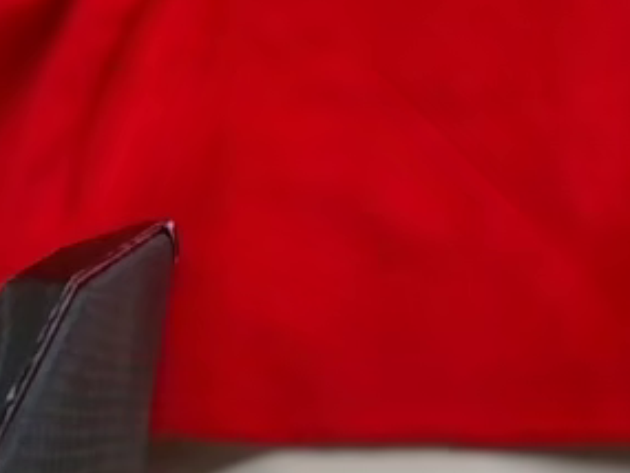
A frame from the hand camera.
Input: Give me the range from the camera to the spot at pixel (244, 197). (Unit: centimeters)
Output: about 11 cm
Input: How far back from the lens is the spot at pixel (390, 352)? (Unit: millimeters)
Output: about 99 mm
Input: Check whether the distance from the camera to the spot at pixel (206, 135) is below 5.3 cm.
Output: no
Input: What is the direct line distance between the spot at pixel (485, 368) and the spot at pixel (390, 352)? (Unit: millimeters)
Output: about 11 mm
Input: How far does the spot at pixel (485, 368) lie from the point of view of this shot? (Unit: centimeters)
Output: about 9 cm
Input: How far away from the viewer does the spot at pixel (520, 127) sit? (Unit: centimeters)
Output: about 10 cm
